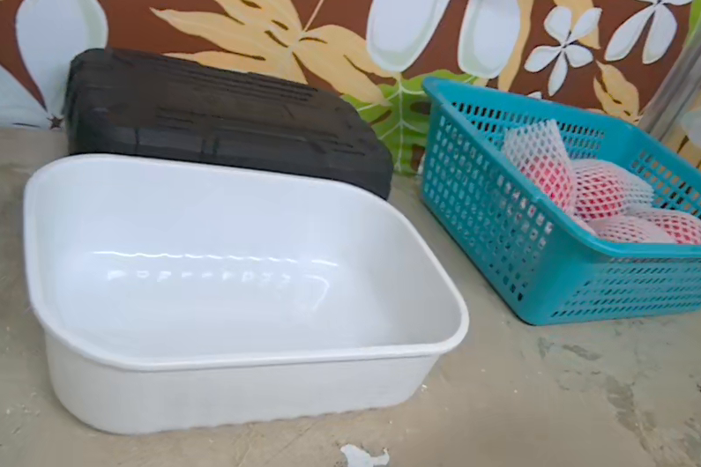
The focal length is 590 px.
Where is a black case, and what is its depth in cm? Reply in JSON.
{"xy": [150, 106], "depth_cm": 41.2}
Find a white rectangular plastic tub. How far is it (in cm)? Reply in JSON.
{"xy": [238, 296], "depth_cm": 40.2}
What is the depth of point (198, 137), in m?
0.405
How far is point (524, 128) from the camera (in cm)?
62.8
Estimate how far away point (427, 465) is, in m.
0.356
